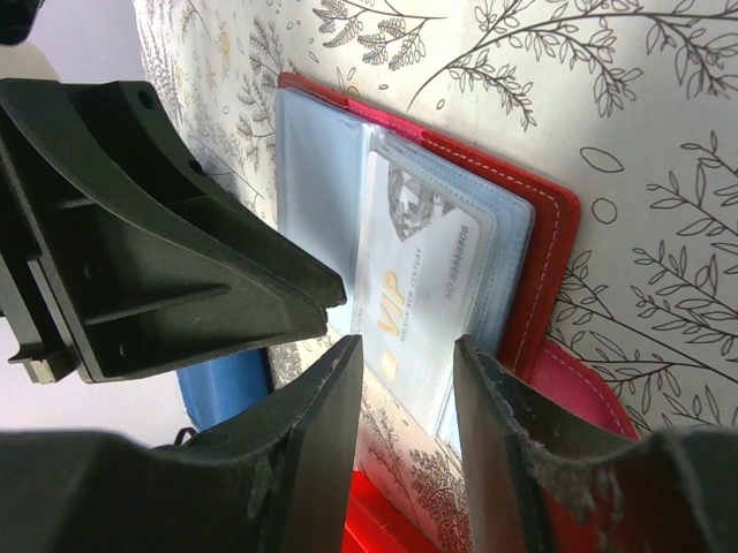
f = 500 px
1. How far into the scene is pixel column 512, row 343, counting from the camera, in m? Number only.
0.139
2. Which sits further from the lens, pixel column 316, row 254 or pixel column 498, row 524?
pixel column 316, row 254
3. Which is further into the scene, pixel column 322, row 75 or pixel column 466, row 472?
pixel column 322, row 75
